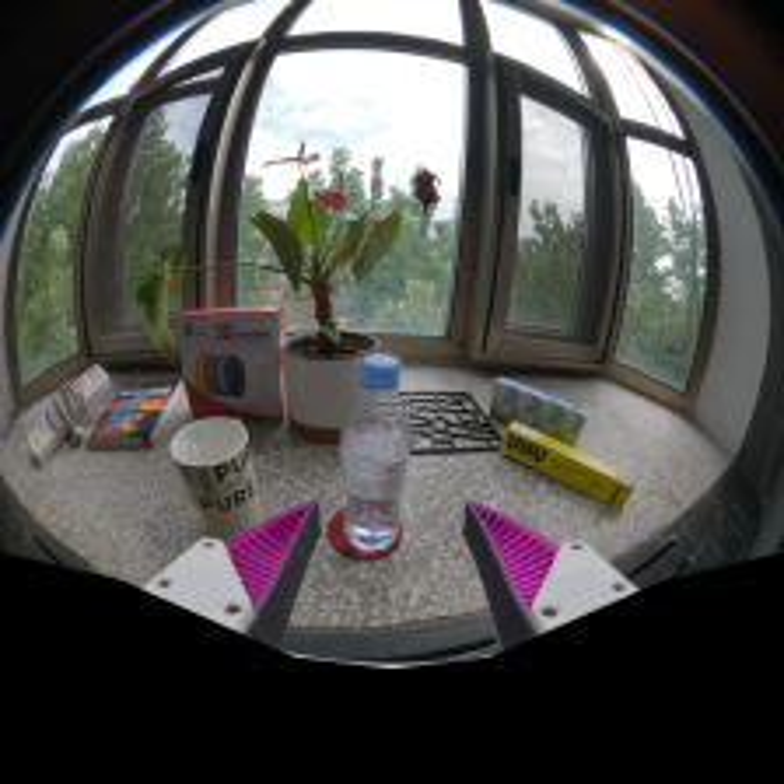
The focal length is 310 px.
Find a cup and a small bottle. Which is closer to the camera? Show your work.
Cup: pixel (201, 442), depth ≈ 29.3 cm
Small bottle: pixel (376, 432), depth ≈ 23.7 cm
Compare the depths: 23.7 < 29.3
Answer: small bottle
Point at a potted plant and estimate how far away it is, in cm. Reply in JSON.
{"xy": [313, 246], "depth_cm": 47.8}
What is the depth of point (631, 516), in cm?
34.6
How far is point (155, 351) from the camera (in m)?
0.68
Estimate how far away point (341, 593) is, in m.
0.26
